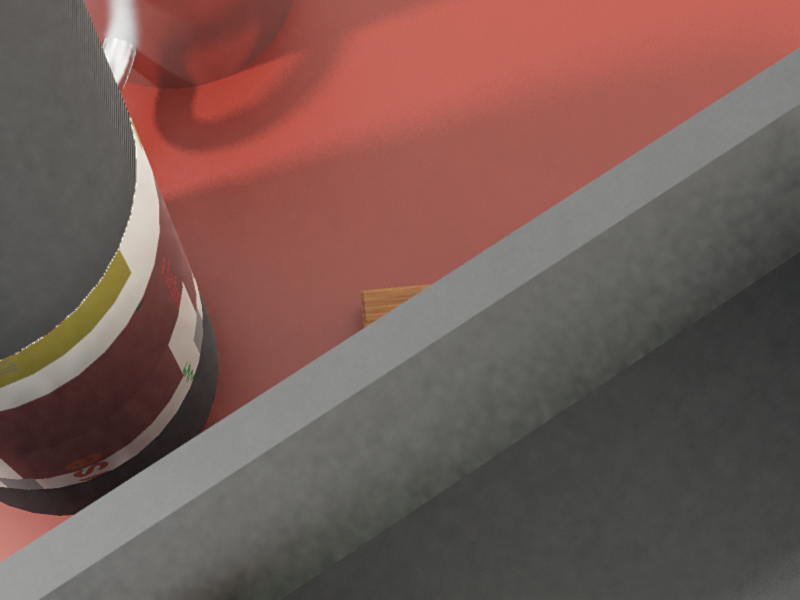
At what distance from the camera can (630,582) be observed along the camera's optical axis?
18.63 inches

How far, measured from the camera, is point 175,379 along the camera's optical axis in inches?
17.10

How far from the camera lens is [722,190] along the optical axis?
0.362m

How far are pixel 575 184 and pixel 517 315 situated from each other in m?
0.175

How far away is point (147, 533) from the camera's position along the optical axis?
0.314 metres

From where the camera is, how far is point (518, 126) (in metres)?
0.519

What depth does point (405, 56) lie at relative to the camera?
52.7cm

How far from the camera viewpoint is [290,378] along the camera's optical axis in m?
0.319

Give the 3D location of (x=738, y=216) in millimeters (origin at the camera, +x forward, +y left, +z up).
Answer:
(398, -81, 20)

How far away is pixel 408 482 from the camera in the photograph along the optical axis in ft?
1.429

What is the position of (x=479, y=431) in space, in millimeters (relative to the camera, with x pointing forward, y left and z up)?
(435, -21, -34)

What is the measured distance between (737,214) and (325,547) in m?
0.141

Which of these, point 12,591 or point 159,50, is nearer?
point 12,591

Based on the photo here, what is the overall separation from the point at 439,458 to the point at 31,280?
0.151 meters

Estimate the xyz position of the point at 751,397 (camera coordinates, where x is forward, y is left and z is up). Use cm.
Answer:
(48.9, -10.3, -2.9)

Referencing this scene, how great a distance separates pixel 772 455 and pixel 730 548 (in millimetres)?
30

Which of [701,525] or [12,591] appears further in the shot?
[701,525]

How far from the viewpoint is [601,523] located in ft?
1.570

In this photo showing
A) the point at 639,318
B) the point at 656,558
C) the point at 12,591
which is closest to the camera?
the point at 12,591

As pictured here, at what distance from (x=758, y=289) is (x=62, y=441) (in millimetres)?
216

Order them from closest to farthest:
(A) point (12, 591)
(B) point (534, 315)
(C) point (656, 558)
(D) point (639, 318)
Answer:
(A) point (12, 591), (B) point (534, 315), (D) point (639, 318), (C) point (656, 558)

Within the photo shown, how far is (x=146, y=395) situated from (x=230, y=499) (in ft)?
0.305
